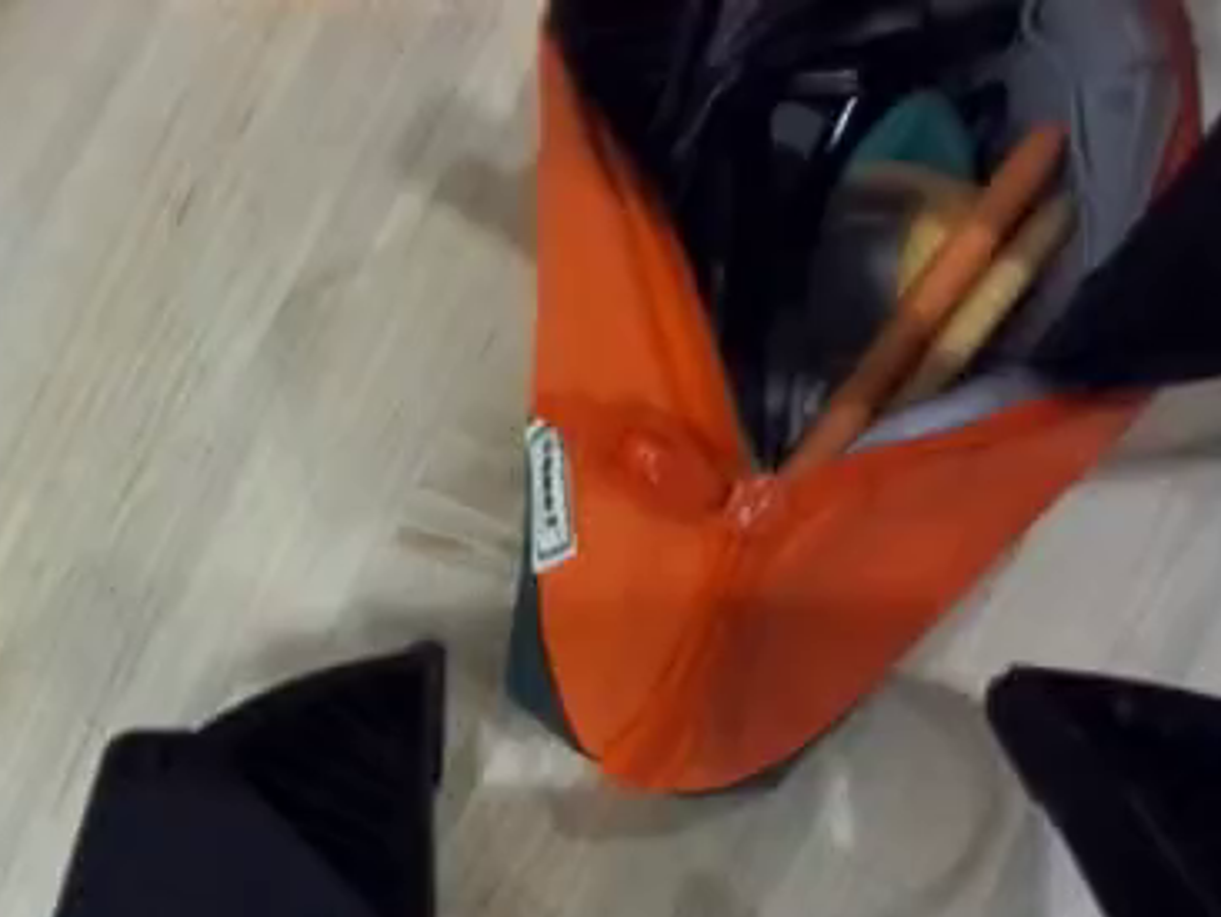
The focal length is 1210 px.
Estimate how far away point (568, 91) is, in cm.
27.1
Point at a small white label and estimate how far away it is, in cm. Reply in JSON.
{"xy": [542, 438], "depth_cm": 28.1}
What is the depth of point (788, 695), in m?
0.275
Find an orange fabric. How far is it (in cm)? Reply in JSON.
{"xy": [748, 585], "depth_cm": 25.3}
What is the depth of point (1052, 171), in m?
0.296
